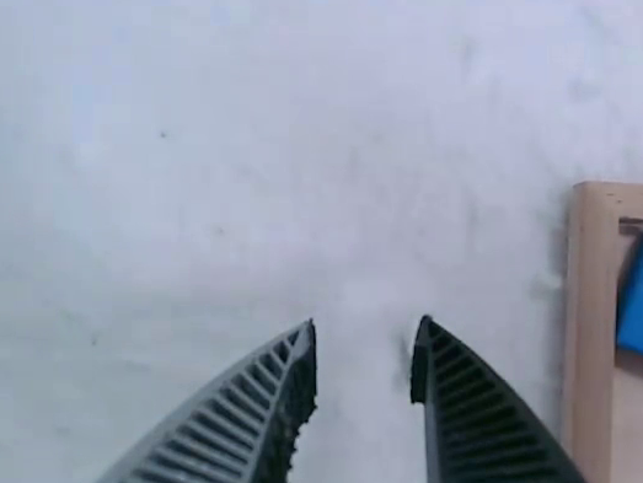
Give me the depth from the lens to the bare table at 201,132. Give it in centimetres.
16.1 cm.
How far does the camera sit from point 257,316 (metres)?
0.156 m.
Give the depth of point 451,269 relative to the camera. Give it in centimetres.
15.4 cm.
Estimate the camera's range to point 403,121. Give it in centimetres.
15.8 cm.
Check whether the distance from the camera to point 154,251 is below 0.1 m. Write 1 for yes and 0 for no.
0
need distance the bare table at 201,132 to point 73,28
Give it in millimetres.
49 mm.
